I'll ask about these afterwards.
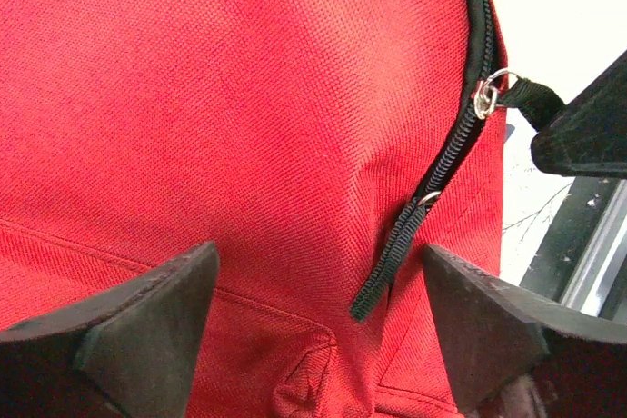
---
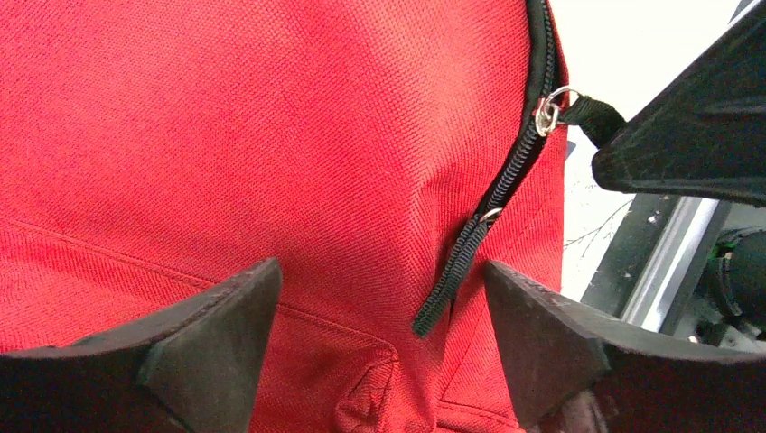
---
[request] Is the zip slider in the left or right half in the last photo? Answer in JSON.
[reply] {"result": "right"}
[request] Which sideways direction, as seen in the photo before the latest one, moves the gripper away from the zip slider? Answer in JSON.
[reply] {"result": "left"}
